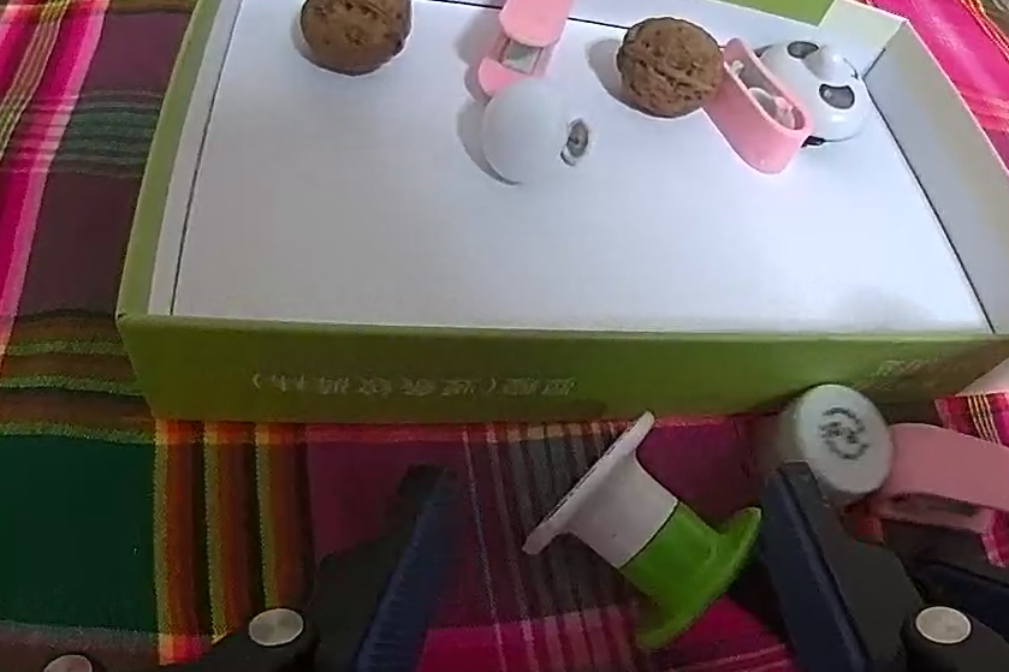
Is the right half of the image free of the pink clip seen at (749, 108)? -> no
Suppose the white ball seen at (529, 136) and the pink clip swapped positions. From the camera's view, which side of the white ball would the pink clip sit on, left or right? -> left
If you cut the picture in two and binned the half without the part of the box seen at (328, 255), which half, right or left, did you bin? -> right
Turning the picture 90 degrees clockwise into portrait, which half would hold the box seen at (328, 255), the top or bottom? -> top
